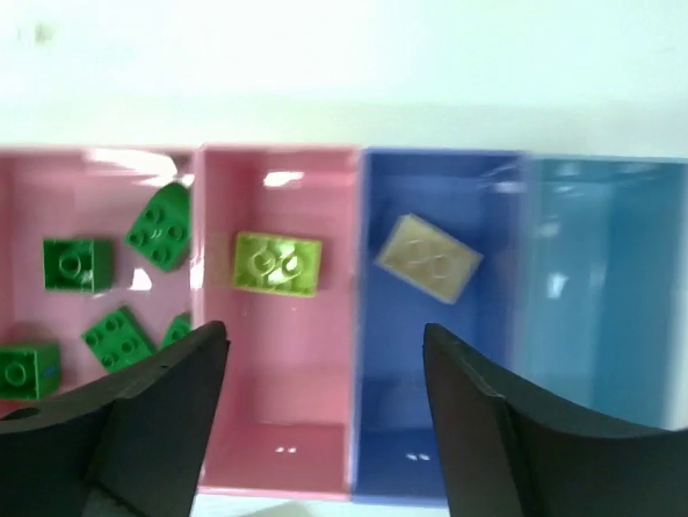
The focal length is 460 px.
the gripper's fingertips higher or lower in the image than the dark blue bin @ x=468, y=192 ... lower
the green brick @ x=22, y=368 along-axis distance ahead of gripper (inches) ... 1.9
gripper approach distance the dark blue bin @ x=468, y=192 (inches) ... 5.1
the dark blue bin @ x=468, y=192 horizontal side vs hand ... right
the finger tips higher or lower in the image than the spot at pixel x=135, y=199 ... lower
